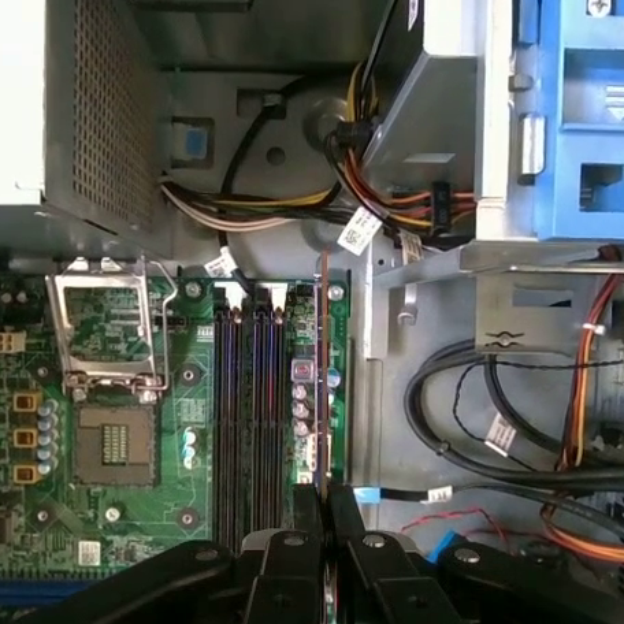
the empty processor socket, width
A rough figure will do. 4cm
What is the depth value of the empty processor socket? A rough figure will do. 28cm
